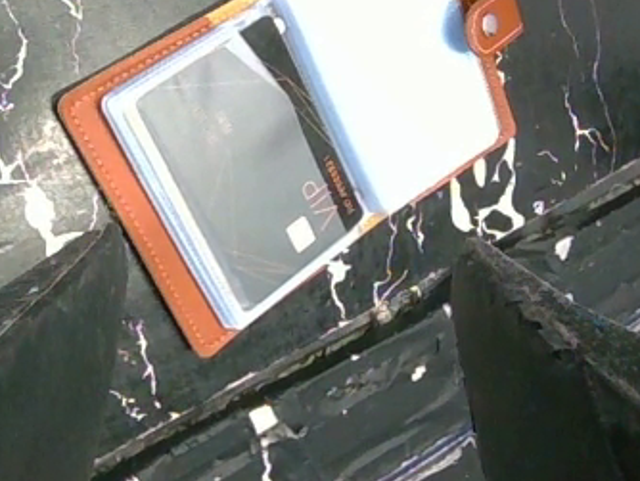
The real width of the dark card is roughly 2.2 in.
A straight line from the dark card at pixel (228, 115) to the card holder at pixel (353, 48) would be 2.1 in long.
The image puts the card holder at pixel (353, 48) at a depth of 11.7 in.
